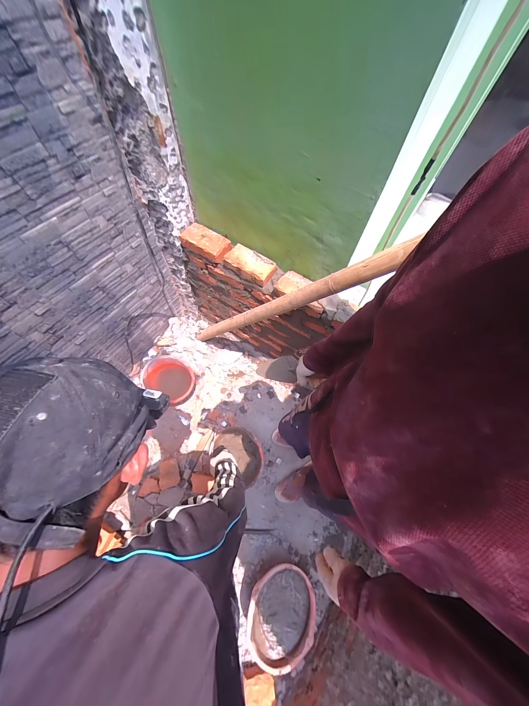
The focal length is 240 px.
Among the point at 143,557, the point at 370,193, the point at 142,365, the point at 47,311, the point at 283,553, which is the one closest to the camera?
the point at 143,557

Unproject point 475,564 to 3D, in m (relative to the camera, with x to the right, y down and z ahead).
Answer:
(0.137, 0.137, 0.157)

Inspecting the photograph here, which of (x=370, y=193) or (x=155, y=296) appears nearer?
(x=370, y=193)

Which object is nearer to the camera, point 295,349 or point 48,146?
point 48,146

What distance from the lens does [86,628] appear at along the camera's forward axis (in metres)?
0.206

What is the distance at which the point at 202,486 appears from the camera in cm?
109.5

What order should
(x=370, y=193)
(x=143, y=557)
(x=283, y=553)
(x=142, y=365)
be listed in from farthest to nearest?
(x=142, y=365) > (x=283, y=553) > (x=370, y=193) > (x=143, y=557)

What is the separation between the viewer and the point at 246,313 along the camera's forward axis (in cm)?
97.4

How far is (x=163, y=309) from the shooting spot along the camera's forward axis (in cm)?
128.8

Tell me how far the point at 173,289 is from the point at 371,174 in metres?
1.002

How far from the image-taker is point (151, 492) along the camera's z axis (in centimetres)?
105.4

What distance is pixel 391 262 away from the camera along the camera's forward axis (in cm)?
53.0

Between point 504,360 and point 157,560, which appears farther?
point 157,560

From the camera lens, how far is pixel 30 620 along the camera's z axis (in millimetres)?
194

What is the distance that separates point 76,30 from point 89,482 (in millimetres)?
916

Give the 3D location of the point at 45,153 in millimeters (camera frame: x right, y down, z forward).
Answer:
(-546, -496, 601)

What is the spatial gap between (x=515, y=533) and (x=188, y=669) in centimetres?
30.0

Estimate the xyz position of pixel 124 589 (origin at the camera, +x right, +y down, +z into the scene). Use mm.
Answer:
(-135, 227, 232)

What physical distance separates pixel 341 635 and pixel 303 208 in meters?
1.310

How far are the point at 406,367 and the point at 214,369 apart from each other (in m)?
1.222

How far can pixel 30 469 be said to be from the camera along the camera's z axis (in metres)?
0.206

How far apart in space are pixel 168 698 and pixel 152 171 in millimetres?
1081

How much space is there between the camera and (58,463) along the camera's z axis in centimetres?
21.6
